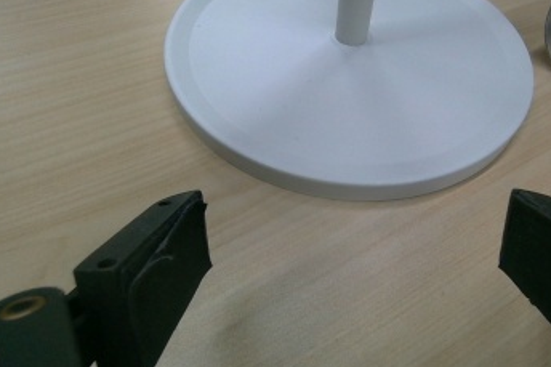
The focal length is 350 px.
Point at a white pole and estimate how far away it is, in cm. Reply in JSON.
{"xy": [354, 13], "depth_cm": 18.0}
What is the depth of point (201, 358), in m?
0.115
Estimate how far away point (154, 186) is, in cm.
14.8
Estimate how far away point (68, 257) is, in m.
0.130
